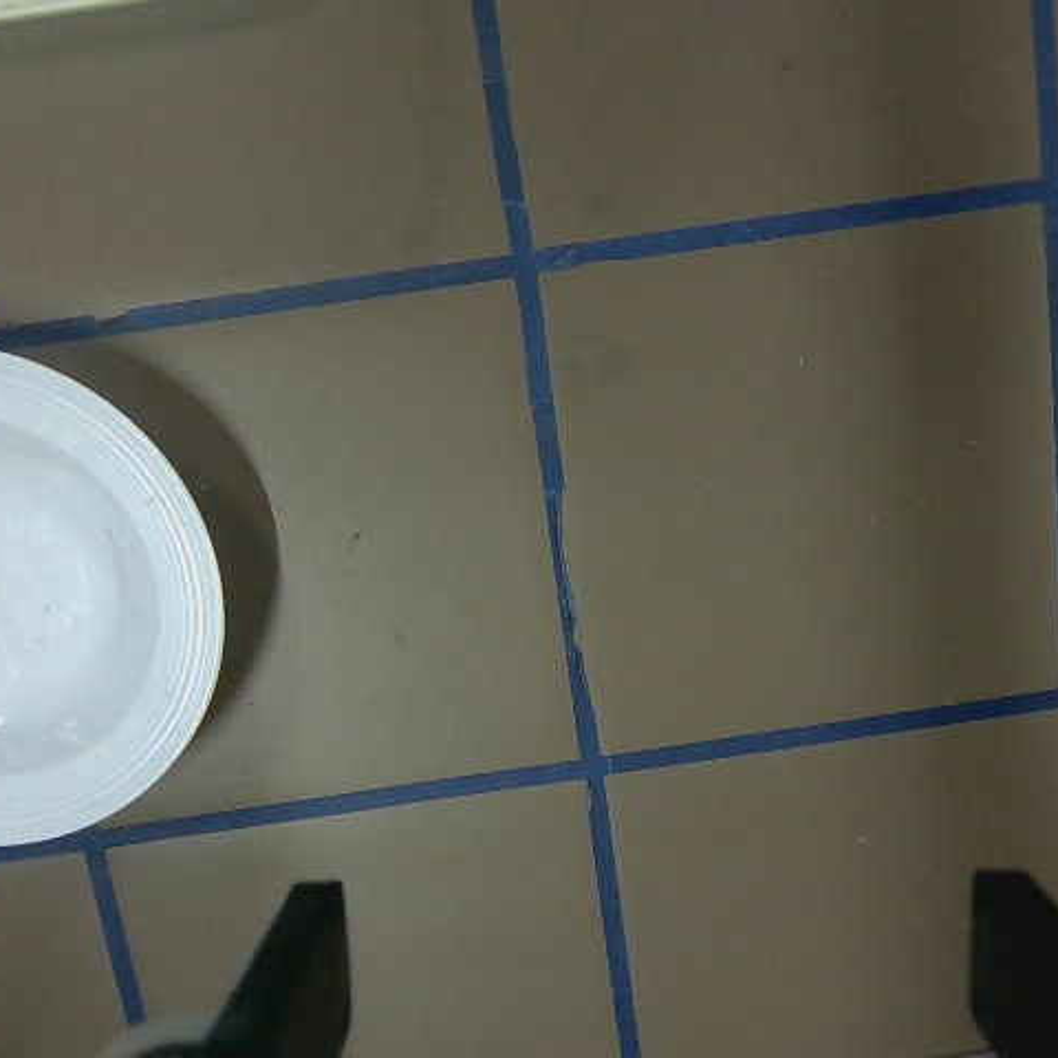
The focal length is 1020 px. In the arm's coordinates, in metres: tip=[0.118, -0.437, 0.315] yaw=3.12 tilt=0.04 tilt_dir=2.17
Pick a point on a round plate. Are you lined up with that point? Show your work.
Round plate: pixel (45, 594)
Spot straight below the gripper: (587, 566)
Error right in the image ≈ -0.247 m
Error up in the image ≈ -0.006 m
Image right, in the arm's axes = (cos(yaw), sin(yaw)) = (cos(3.12), sin(3.12)) = (-1.000, 0.022)
Image up, in the arm's axes = (-sin(yaw), cos(yaw)) = (-0.022, -1.000)
Move = error right × image right + error up × image up = -0.247 × (-1.000, 0.022) + (-0.006) × (-0.022, -1.000) = (0.247, 0.001) m
New position = tip + move = (0.118, -0.437) + (0.247, 0.001) = (0.365, -0.436) m
Distance to move = √(0.247² + 0.001²) = 0.247 m
Lined up (within 0.02 m)? 0.247 ≥ 0.02, so no
